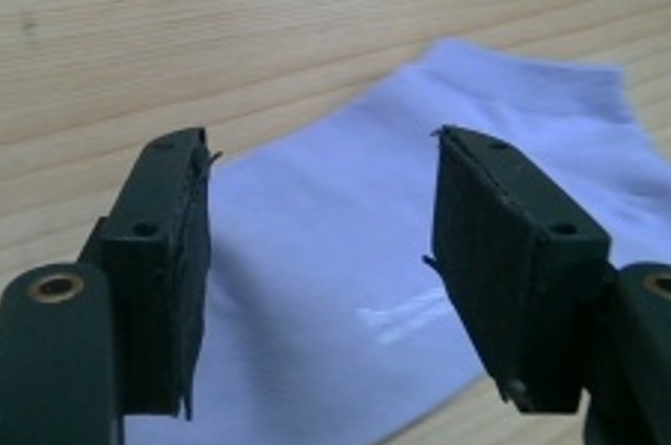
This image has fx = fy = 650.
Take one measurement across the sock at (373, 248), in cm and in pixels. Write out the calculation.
Actual size ≈ 8.1 cm
Edge pixels: (303, 129), (457, 390)
Apparent size = sqrt((457 - 303)^2 + (390 - 129)^2) = 303 px
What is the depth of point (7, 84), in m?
0.191
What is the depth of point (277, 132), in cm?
19.4
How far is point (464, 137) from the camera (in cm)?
10.2
